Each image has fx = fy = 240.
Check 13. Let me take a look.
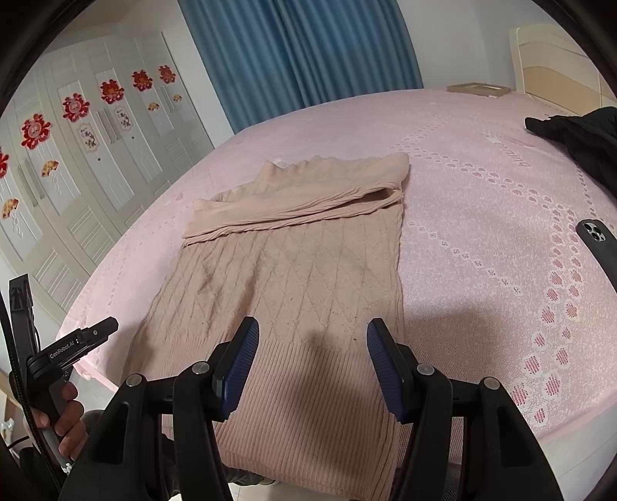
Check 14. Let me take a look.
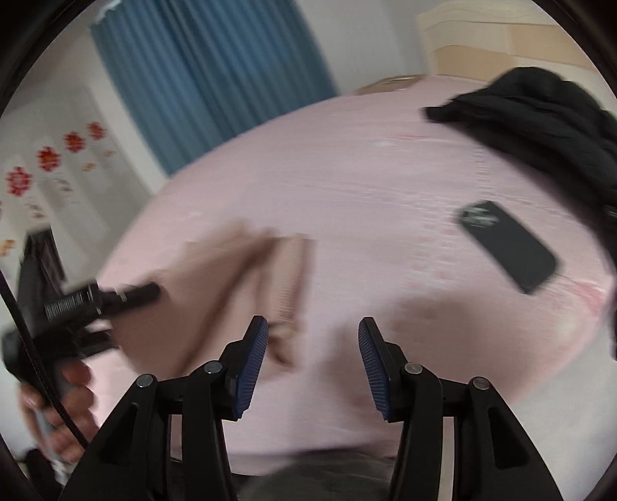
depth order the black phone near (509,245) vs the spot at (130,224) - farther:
spot at (130,224)
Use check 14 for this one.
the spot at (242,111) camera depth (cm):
176.5
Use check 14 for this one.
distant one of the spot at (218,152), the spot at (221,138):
spot at (221,138)
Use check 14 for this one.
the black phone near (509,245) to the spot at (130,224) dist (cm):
260.2
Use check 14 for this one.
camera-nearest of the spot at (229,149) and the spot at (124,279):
spot at (124,279)
